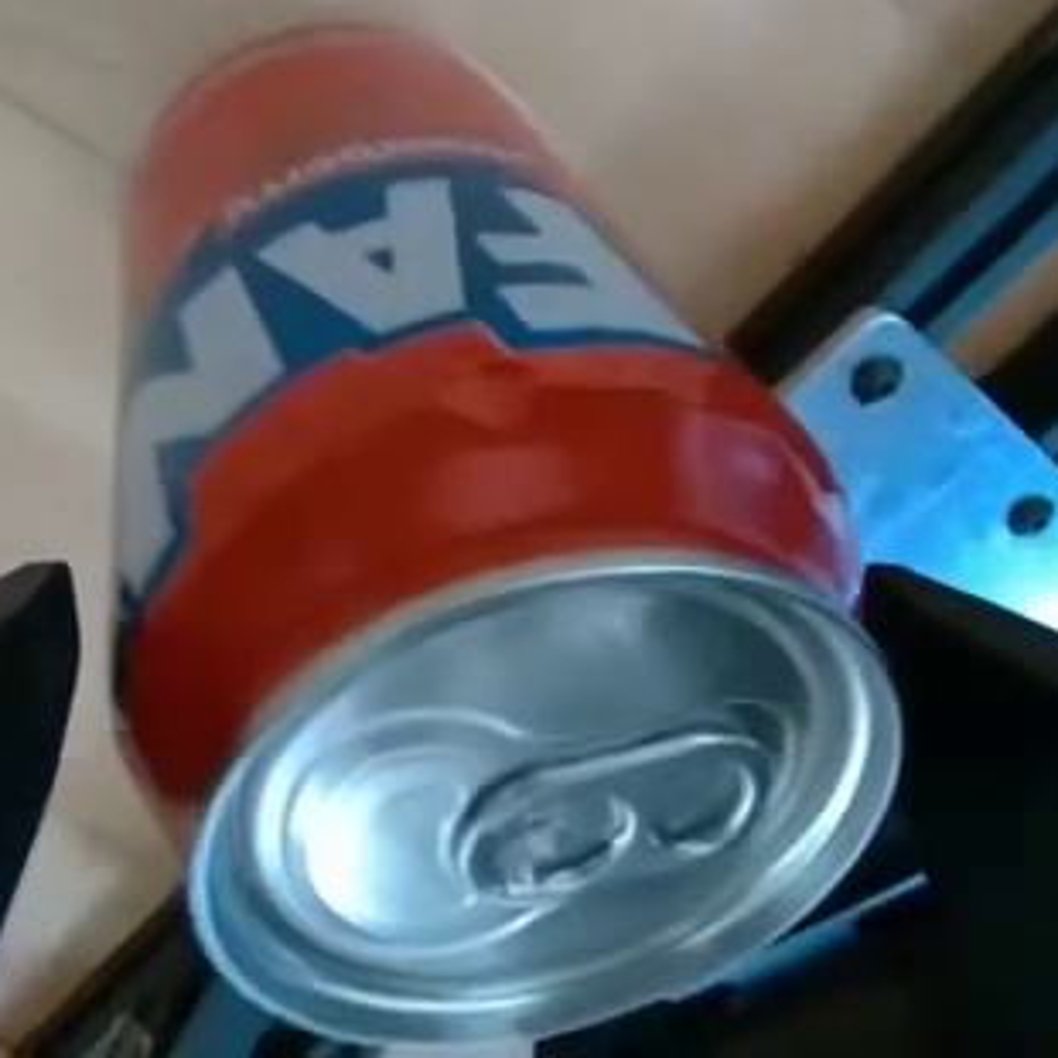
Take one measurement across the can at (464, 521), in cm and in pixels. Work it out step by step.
Actual size ~ 5.9 cm
Endpoints: (117, 608), (803, 437)
Apparent size = sqrt((803 - 117)**2 + (608 - 437)**2) = 707 px
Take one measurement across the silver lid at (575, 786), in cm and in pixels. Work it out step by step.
Actual size ~ 5.8 cm
Endpoints: (191, 911), (889, 686)
Apparent size = sqrt((889 - 191)**2 + (911 - 686)**2) = 733 px
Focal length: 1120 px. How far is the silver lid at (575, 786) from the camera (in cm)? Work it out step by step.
Distance from the camera = focal length * actual size / apparent size = 1120 * 5.8 / 733 = 8.9 cm
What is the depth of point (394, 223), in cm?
10.8
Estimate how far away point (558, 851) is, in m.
0.09
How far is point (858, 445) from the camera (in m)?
0.20
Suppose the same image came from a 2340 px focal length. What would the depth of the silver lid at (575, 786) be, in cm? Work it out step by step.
Distance from the camera = focal length * actual size / apparent size = 2340 * 5.8 / 733 = 18.5 cm
